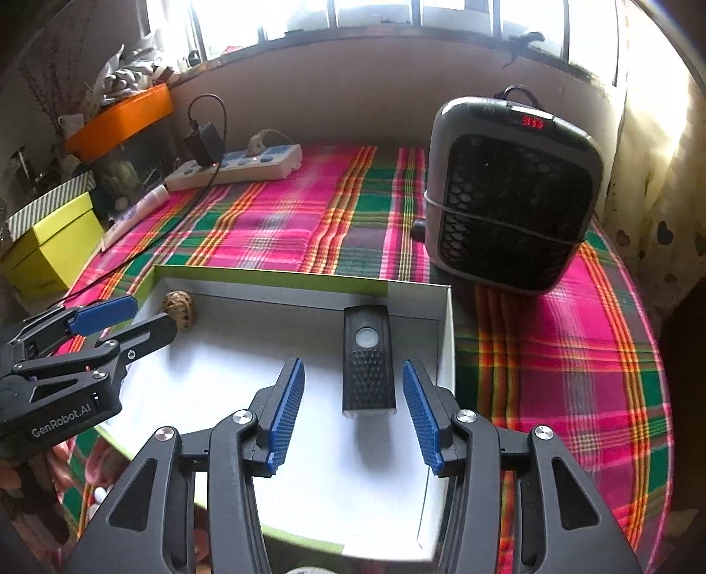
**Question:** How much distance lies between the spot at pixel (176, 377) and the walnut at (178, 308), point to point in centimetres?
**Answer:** 5.1 cm

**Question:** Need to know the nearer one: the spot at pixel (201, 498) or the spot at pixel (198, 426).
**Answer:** the spot at pixel (201, 498)

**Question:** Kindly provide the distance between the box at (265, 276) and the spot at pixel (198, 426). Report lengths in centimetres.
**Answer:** 11.2 cm

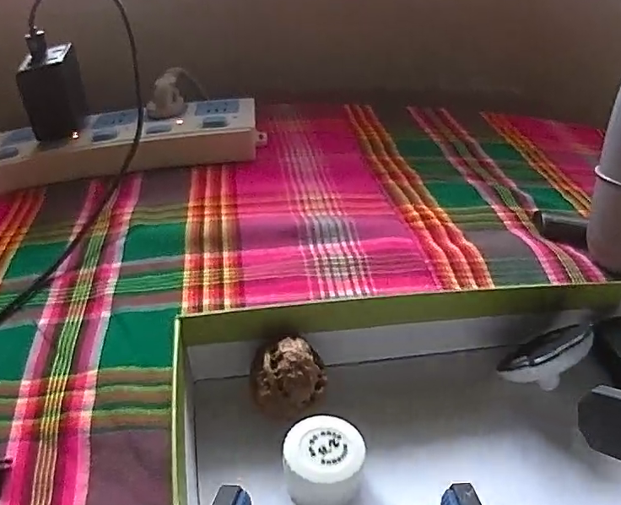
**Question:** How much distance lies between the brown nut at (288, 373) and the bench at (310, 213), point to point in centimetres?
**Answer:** 15.5 cm

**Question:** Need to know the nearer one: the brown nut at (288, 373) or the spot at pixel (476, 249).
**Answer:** the brown nut at (288, 373)

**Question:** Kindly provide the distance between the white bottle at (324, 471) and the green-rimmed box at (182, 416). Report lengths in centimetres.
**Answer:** 4.9 cm

